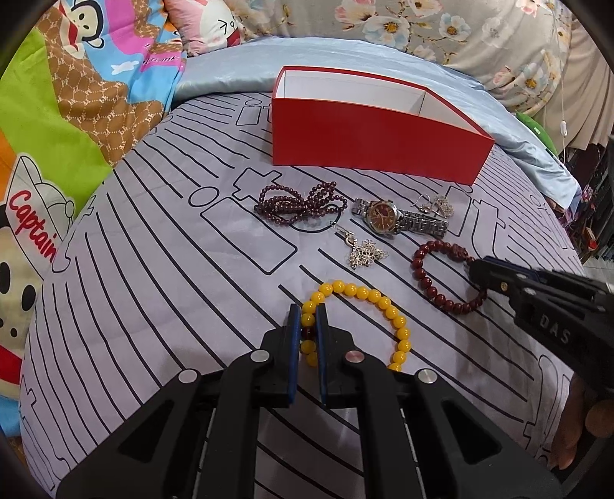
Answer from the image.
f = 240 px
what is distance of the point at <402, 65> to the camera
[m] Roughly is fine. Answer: about 0.62 m
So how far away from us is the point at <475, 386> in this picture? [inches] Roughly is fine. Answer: about 4 in
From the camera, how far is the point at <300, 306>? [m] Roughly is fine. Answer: about 0.13 m
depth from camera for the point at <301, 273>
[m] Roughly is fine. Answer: about 0.14 m
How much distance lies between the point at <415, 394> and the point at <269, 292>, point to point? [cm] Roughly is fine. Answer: about 10 cm
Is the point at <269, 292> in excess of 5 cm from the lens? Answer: yes
